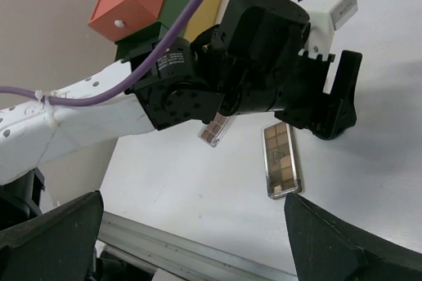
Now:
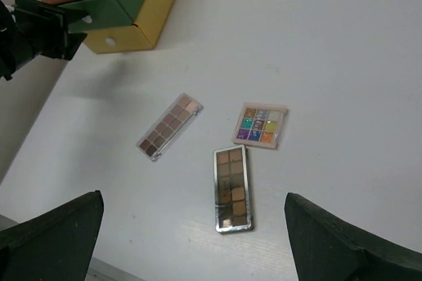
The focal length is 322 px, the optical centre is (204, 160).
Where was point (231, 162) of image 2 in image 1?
[277, 135]
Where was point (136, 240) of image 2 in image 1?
[205, 216]
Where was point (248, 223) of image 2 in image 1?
[295, 186]
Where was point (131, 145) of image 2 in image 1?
[193, 137]
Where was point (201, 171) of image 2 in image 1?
[253, 148]
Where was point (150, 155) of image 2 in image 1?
[210, 142]
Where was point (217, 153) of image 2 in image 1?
[265, 130]
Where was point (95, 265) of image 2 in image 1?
[174, 241]
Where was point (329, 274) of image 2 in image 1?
on the gripper
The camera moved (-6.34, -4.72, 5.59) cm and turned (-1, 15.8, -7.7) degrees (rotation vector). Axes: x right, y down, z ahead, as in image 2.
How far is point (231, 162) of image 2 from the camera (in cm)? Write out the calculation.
Match in image 1: (277, 135)
Lens distortion: small
With the camera's turn undone = (277, 135) rotated by (1, -15.8, 7.7) degrees = (190, 134)
Disparity in x = 190 - 231 = -41 px
Pixels from centre = 190 - 204 = -14 px
Depth = (focal length * move right - pixels from centre * move ahead) / disparity = (322 * (-6.34) - (-14) * 5.59) / (-41) = (-2041.48 - (-78.26)) / (-41) = -1963.22 / (-41) = 47.9 cm
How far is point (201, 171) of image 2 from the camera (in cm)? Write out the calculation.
Match in image 1: (253, 148)
Lens distortion: small
With the camera's turn undone = (253, 148) rotated by (1, -15.8, 7.7) degrees = (165, 143)
Disparity in x = 165 - 201 = -36 px
Pixels from centre = 165 - 204 = -39 px
Depth = (focal length * move right - pixels from centre * move ahead) / disparity = (322 * (-6.34) - (-39) * 5.59) / (-36) = (-2041.48 - (-218.01)) / (-36) = -1823.47 / (-36) = 50.7 cm
